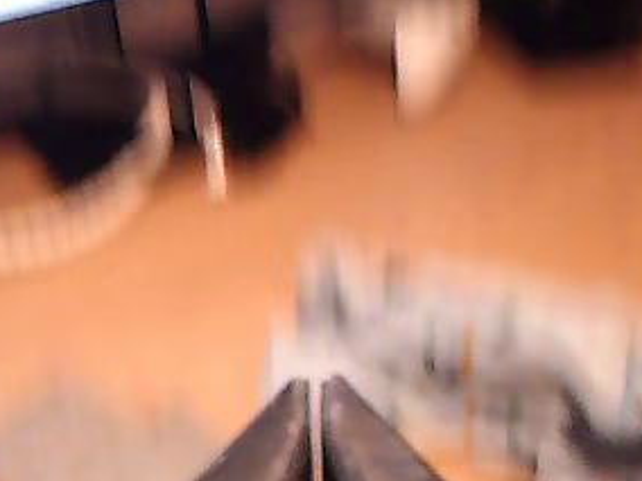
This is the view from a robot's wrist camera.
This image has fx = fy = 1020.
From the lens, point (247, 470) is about 4.2 in away.
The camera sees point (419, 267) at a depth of 19.6 in.
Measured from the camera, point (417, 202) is 21.4 in away.
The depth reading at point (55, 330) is 18.3 in.
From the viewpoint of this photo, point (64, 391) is 17.1 in away.
